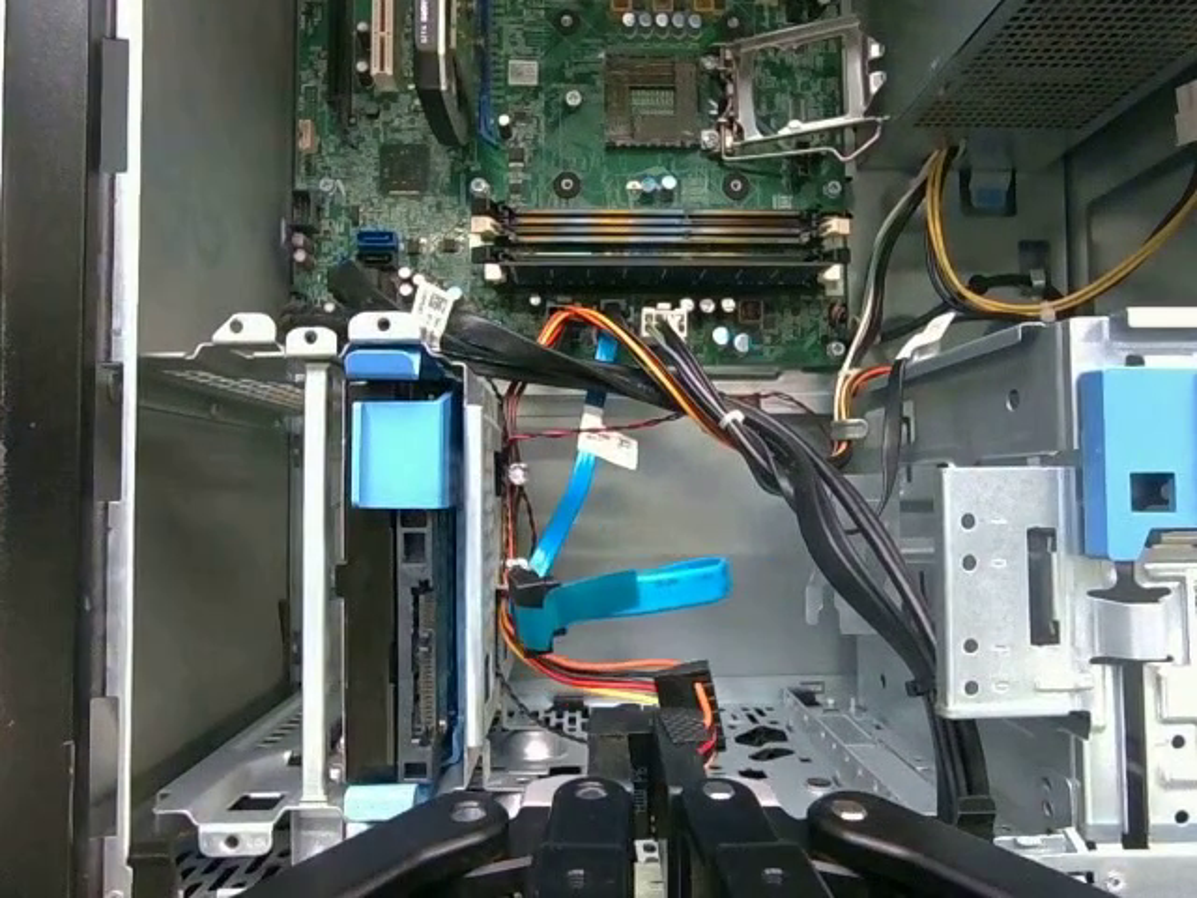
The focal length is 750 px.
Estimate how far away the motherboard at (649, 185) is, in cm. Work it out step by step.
Actual size ≈ 24.2 cm
Opposite edges: (296, 185), (848, 185)
Size in pixels = 848 − 296 = 552 px
Depth = focal length × actual size / size in pixels = 750 × 24.2 / 552 = 32.9 cm
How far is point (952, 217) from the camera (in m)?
0.340
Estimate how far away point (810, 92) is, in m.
0.328
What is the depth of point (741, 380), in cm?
33.5
